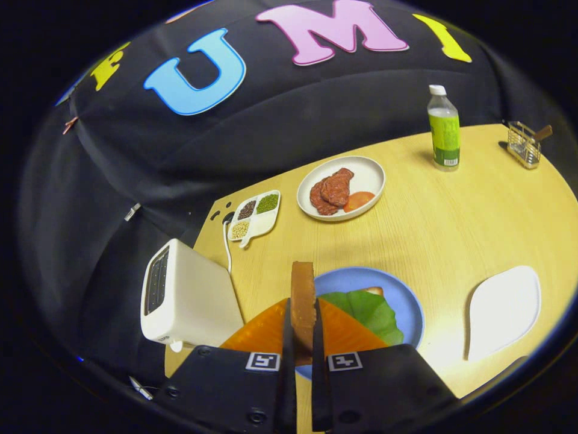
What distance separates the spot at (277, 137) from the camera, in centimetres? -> 56.5
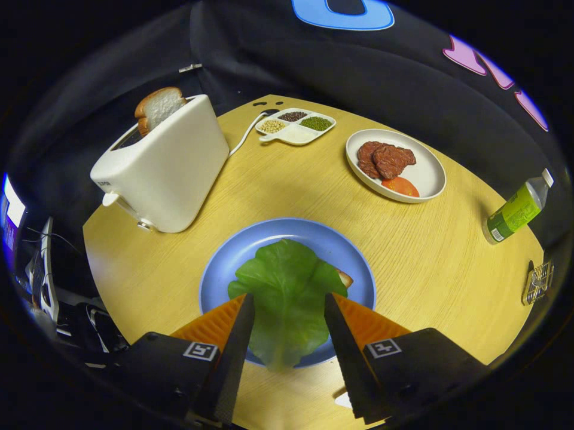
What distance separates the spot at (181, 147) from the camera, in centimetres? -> 22.8
